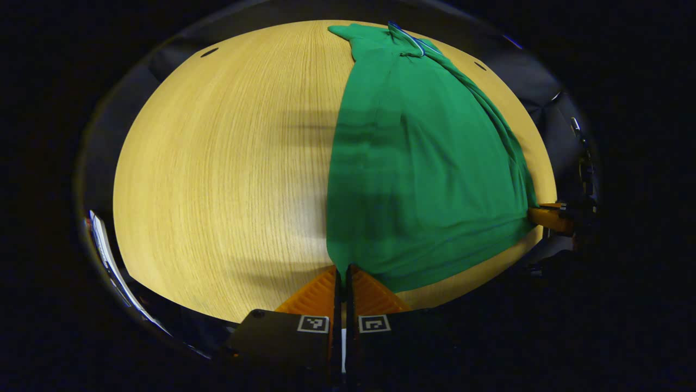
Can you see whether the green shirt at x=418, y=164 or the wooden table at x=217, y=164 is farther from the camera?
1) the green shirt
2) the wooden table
1
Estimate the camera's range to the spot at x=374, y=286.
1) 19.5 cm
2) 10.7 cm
2
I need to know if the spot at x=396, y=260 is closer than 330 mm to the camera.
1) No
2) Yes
2
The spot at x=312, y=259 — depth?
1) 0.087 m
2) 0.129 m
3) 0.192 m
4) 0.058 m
2
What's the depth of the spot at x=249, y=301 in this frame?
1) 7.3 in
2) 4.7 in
2
